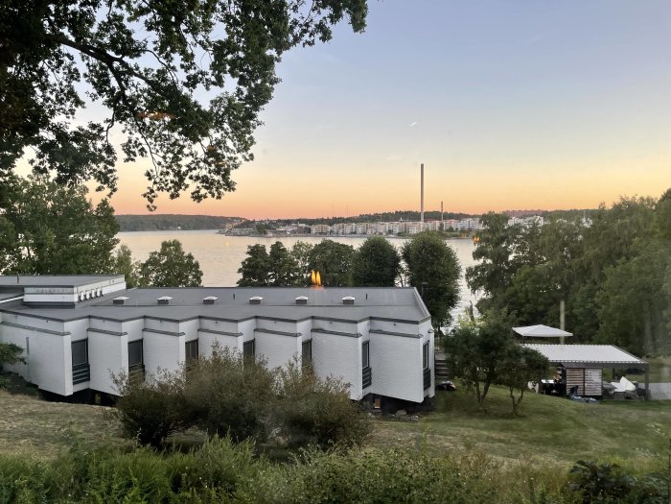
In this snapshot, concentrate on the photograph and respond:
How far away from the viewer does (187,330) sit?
15.3 m

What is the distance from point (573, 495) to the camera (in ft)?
13.8

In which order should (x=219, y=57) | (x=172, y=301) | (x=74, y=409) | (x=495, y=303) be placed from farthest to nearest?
(x=495, y=303) > (x=172, y=301) > (x=74, y=409) > (x=219, y=57)

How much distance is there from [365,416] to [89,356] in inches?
460

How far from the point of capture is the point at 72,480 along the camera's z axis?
446 centimetres

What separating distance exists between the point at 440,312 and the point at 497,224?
10417mm

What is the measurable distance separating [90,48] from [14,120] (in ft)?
4.80

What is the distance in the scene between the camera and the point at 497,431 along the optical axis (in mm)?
11789

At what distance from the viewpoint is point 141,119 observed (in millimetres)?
7742

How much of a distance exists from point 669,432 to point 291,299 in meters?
14.7

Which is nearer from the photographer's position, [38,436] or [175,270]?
[38,436]

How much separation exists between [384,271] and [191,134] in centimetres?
2590

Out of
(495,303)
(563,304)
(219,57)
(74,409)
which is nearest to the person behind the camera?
(219,57)

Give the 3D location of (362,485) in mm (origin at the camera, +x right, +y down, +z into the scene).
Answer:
(220, 1872, 3869)

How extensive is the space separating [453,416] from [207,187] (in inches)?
397

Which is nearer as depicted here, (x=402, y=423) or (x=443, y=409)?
(x=402, y=423)

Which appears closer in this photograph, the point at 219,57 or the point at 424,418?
the point at 219,57

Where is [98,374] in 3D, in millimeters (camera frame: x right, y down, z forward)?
(-7547, 3903, 15312)

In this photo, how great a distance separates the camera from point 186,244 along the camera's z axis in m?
37.0

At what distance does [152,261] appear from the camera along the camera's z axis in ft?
114

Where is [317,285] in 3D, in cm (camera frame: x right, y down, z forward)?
(-91, 172, 2472)

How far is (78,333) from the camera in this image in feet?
50.5

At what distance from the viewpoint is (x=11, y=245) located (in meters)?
25.3
